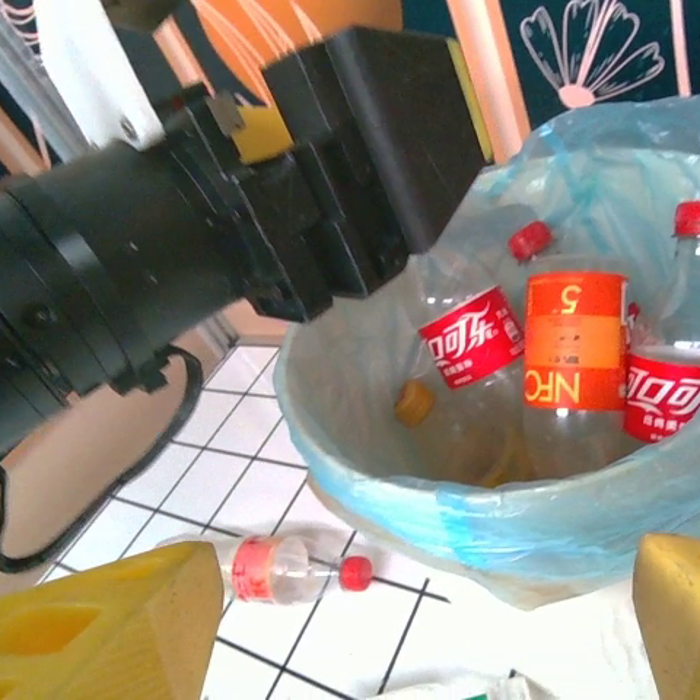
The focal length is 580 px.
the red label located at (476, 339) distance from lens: 35 centimetres
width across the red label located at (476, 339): 6 centimetres
